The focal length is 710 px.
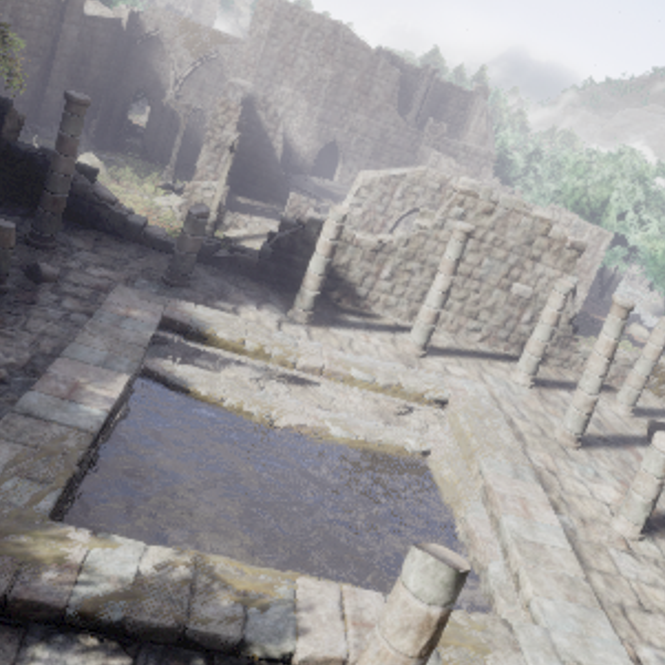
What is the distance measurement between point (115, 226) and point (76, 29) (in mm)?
28289

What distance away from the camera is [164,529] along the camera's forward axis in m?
10.8

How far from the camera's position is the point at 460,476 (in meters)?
15.0

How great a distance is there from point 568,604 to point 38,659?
7464 millimetres

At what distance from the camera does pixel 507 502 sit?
43.9ft

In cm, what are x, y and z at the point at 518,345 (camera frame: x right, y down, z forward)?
(634, 38, 2335)

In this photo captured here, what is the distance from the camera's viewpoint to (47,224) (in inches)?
727

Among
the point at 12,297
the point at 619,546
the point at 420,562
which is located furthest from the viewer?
the point at 12,297

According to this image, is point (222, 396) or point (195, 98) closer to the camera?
point (222, 396)

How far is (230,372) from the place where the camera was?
1635cm

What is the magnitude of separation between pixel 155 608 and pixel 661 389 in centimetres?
2078

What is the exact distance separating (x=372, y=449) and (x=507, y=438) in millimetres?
3283

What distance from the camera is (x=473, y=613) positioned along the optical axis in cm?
1023

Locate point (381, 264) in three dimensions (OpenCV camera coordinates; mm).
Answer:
(1624, -2219, 22000)

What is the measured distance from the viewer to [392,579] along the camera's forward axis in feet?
37.2

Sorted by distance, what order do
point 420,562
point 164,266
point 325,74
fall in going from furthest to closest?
point 325,74, point 164,266, point 420,562

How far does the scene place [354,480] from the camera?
13.6 meters

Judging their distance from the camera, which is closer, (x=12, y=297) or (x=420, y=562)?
(x=420, y=562)

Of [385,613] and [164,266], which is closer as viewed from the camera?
[385,613]

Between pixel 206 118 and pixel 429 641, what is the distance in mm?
48817

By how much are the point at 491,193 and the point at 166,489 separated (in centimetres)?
1404

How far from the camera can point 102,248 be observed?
66.3 feet

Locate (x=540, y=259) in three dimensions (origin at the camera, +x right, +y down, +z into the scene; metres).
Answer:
(6.82, -2.42, 22.23)
